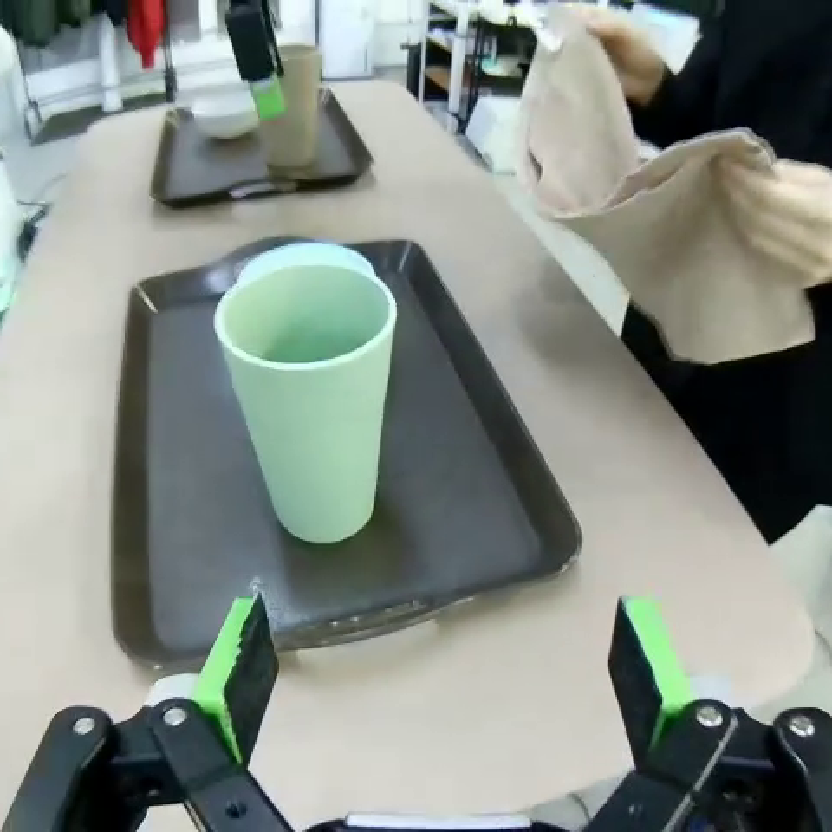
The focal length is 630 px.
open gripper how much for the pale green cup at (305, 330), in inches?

3.0

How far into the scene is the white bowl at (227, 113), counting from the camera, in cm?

79.1

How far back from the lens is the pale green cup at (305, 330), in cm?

35.3

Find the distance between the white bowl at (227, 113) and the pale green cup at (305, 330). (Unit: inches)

24.9

